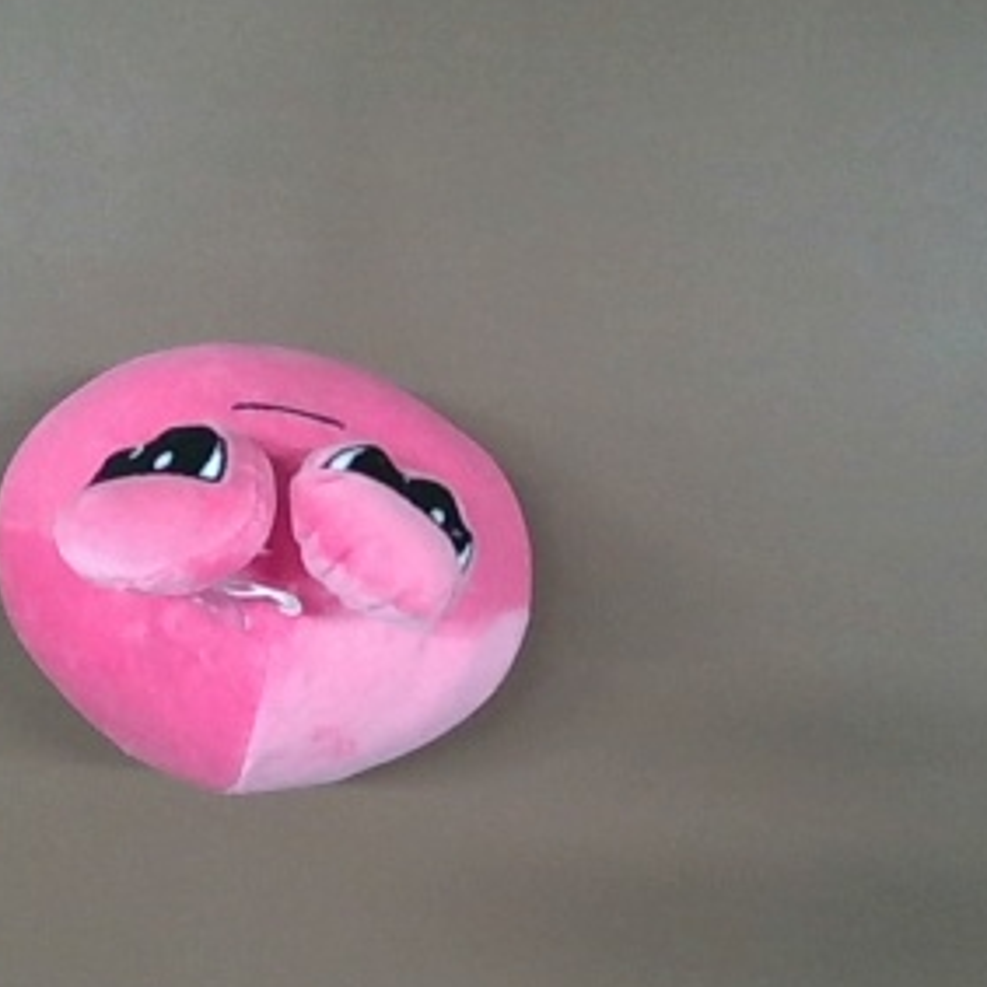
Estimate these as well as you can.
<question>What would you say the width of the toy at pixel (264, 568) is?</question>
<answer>~16.9 cm</answer>
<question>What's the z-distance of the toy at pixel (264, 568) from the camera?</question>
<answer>~40.0 cm</answer>
